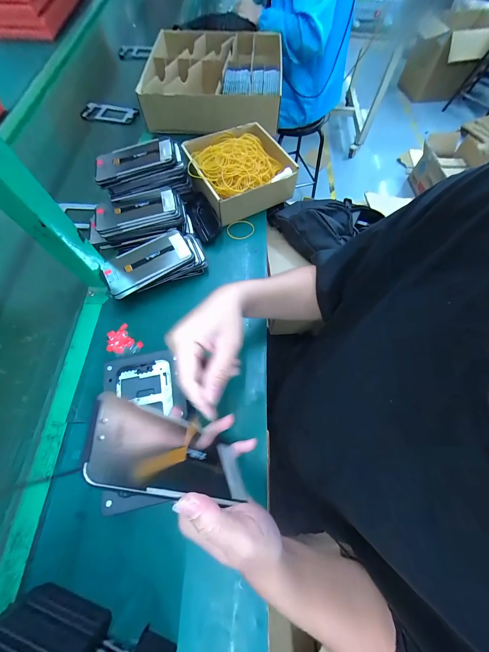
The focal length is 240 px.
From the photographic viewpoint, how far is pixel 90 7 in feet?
4.02

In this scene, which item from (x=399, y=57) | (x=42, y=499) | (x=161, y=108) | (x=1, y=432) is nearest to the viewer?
(x=42, y=499)

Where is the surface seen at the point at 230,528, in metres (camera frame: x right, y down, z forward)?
(-0.010, 0.146, 0.171)

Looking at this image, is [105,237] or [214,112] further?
[214,112]

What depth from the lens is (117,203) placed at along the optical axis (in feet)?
1.64

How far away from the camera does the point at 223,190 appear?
48.5cm

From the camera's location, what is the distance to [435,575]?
18.6 cm

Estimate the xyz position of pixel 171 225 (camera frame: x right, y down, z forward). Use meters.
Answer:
(-0.143, -0.198, 0.469)

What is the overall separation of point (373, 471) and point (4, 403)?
21.87 inches

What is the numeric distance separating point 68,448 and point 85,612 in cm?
18.6

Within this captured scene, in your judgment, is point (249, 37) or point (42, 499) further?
point (249, 37)

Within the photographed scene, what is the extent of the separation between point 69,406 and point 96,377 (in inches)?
2.21

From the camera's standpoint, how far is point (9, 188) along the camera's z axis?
0.875 feet

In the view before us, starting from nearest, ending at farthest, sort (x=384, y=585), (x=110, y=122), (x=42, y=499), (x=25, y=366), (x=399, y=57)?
(x=384, y=585) → (x=42, y=499) → (x=25, y=366) → (x=110, y=122) → (x=399, y=57)

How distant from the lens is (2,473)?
0.35m

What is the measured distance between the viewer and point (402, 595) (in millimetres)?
212

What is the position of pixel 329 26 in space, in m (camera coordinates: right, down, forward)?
(0.309, -1.092, 0.866)

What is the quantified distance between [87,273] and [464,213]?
502mm

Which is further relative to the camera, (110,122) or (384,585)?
(110,122)

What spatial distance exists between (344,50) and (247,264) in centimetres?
137.1

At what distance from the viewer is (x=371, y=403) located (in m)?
0.28

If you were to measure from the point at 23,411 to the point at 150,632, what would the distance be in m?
0.35

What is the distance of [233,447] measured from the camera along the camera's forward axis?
0.875 ft
